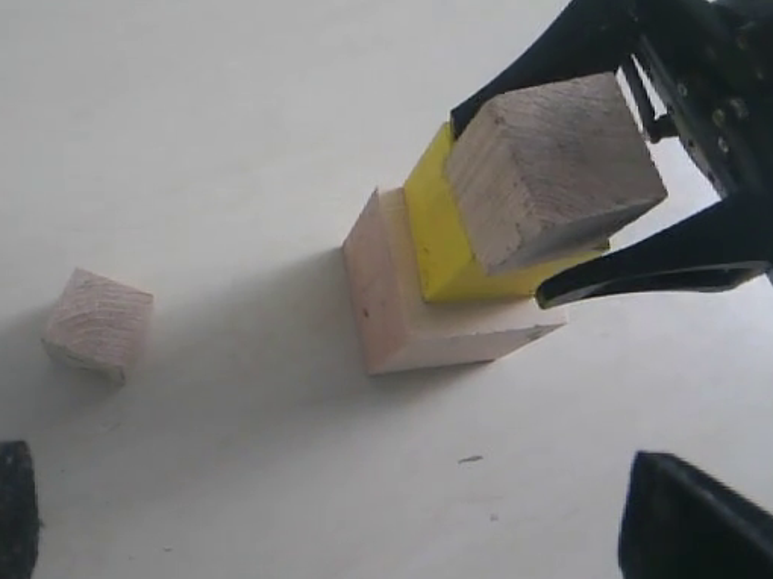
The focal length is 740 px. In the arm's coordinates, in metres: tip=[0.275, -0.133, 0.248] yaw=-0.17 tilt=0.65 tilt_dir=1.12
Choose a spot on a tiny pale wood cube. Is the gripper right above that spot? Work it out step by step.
Tiny pale wood cube: pixel (97, 325)
Going straight down, the gripper lands at: (223, 504)
Error right in the picture ≈ -0.064 m
Error up in the picture ≈ 0.080 m
Picture right, in the arm's axes = (cos(yaw), sin(yaw)) = (cos(-0.17), sin(-0.17)) = (0.986, -0.169)
Picture up, in the arm's axes = (-sin(yaw), cos(yaw)) = (0.169, 0.986)
Move = error right * picture right + error up * picture up = -0.064 * (0.986, -0.169) + 0.080 * (0.169, 0.986) = (-0.050, 0.090) m
Target = tip + move = (0.275, -0.133) + (-0.050, 0.090) = (0.225, -0.043) m
Length of the move = sqrt((-0.050)^2 + 0.090^2) = 0.103 m
Lined up (within 0.02 m)? 0.103 >= 0.02, so no
